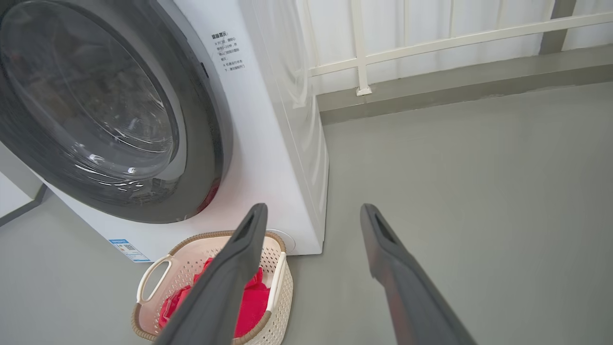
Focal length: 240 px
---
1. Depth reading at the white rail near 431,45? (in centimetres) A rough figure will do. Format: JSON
{"answer_cm": 114}
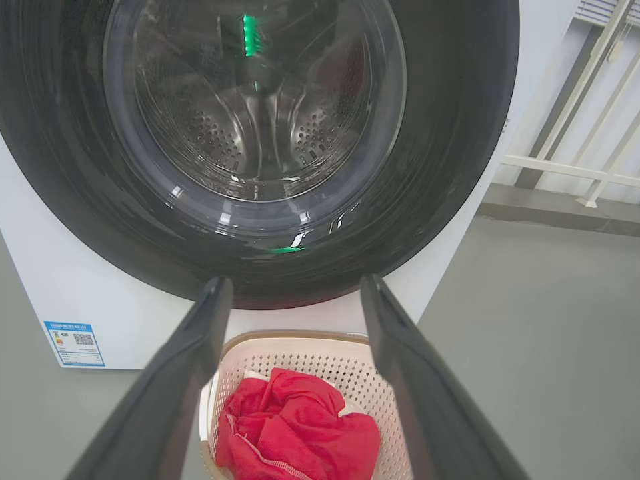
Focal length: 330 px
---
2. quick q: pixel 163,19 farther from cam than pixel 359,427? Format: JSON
{"answer": false}
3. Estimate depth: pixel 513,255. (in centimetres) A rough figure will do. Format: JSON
{"answer_cm": 129}
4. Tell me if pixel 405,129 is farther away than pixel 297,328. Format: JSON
{"answer": false}
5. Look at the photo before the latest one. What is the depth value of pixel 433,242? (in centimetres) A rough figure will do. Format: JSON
{"answer_cm": 58}
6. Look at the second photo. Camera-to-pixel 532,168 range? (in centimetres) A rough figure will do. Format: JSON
{"answer_cm": 151}
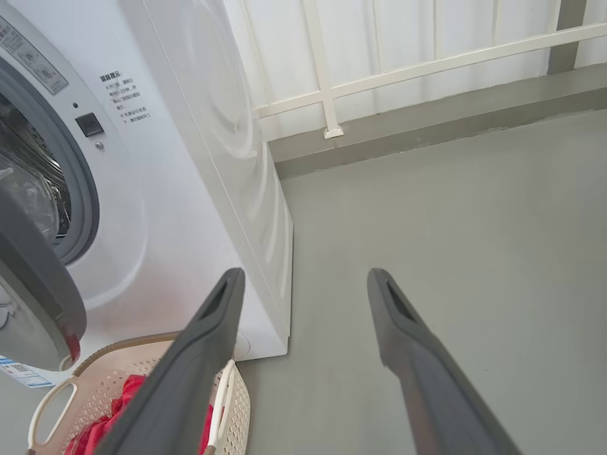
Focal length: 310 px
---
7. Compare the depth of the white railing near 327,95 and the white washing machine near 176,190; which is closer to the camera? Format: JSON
{"answer": "white washing machine"}
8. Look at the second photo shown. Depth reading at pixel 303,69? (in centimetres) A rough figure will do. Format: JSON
{"answer_cm": 37}
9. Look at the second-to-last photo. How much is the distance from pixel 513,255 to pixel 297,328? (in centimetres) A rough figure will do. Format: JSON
{"answer_cm": 109}
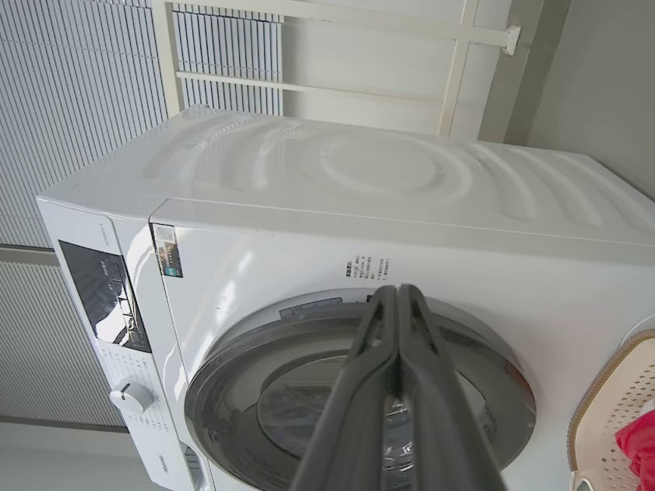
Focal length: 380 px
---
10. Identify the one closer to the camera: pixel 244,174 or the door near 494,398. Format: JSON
{"answer": "door near 494,398"}
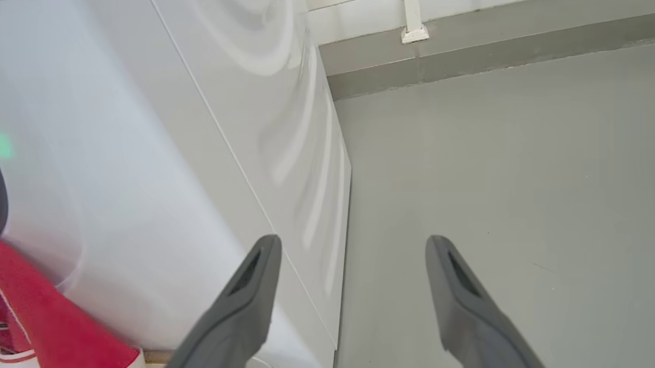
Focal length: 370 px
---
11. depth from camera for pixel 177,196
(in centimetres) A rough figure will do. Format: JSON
{"answer_cm": 25}
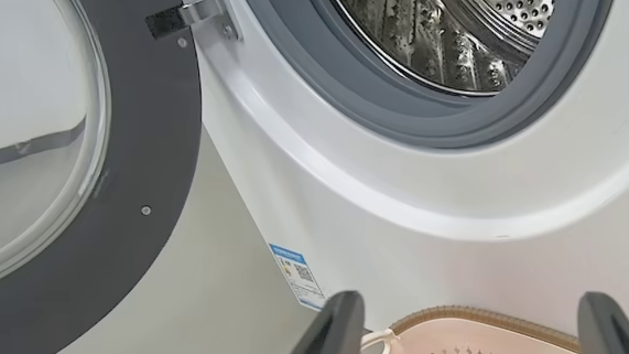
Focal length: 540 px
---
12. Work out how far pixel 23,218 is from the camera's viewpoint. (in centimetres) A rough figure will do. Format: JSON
{"answer_cm": 53}
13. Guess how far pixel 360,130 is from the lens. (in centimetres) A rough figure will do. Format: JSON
{"answer_cm": 53}
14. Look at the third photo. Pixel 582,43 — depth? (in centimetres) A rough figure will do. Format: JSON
{"answer_cm": 122}
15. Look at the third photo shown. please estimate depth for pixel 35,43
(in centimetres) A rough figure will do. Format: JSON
{"answer_cm": 31}
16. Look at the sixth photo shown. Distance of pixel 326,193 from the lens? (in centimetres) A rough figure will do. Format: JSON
{"answer_cm": 58}
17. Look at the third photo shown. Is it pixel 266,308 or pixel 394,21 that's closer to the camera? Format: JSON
{"answer": "pixel 266,308"}
